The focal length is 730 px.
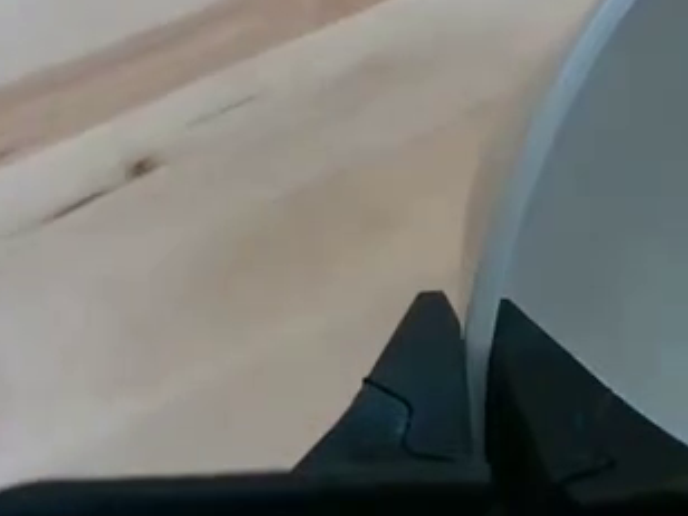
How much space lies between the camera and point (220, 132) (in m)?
0.24

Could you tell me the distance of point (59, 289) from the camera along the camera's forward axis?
9.46 inches

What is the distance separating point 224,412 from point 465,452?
19.3 centimetres

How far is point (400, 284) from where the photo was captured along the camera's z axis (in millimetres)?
249

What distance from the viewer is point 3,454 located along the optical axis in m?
0.24

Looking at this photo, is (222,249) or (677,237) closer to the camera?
(677,237)

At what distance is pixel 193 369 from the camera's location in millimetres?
247

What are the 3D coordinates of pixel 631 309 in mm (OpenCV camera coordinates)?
(57, 10, 141)

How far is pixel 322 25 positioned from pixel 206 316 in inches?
4.05

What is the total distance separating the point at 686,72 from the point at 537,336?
2.74 inches

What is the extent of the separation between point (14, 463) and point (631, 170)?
0.21 metres

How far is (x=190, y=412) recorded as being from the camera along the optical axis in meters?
0.25

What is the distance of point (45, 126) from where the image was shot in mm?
234

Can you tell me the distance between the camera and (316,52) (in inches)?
9.33

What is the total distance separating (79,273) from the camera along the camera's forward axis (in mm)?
240

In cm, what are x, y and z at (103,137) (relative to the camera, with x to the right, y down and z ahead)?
(-7.6, -3.9, 23.5)

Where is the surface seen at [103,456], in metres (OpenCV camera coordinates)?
(-0.077, 0.064, 0.248)

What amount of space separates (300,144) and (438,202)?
51mm

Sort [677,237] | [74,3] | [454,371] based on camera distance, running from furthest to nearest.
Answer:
[74,3] > [677,237] > [454,371]

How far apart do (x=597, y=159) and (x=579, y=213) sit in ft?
0.03

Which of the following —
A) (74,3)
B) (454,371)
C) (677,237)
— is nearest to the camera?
(454,371)

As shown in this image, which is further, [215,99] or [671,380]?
[215,99]

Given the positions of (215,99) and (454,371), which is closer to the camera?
(454,371)
